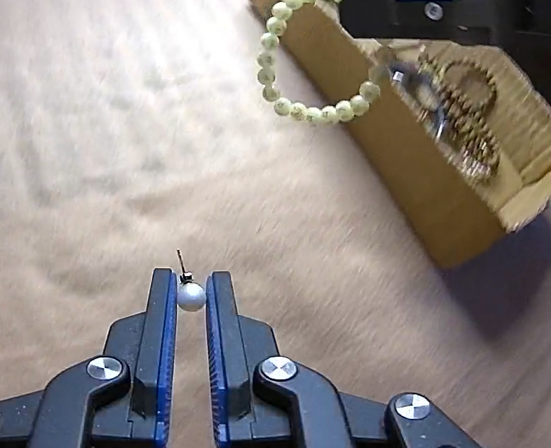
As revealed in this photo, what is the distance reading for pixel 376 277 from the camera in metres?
0.25

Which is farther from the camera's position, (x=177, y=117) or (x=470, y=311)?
(x=470, y=311)

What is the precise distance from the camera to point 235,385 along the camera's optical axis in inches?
3.00

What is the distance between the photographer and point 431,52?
37.2cm

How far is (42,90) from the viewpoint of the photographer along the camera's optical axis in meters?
0.21

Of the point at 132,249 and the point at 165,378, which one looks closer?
the point at 165,378

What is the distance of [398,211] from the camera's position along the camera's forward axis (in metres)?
0.28

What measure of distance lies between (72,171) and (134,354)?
0.501 feet

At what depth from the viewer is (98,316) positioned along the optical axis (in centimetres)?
17.9

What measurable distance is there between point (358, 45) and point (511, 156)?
203mm

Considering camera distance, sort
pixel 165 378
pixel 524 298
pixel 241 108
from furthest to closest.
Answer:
pixel 524 298, pixel 241 108, pixel 165 378

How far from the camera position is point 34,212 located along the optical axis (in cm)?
18.6

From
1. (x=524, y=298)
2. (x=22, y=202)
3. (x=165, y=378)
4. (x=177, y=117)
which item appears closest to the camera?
(x=165, y=378)

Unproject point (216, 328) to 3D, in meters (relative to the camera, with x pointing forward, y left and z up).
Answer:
(0.093, 0.012, -0.023)

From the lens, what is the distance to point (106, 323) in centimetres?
18.0

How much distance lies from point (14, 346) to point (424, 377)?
0.698 feet

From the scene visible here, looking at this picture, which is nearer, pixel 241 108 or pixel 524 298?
pixel 241 108

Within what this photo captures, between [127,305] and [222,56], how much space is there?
0.18 m

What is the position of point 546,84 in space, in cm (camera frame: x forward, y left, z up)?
(132.1, -102.7, 45.7)

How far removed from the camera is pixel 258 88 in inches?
10.92

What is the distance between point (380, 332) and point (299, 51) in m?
0.19

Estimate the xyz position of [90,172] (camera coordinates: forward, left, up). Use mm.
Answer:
(207, 94, 26)

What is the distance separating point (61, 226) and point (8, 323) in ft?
0.18
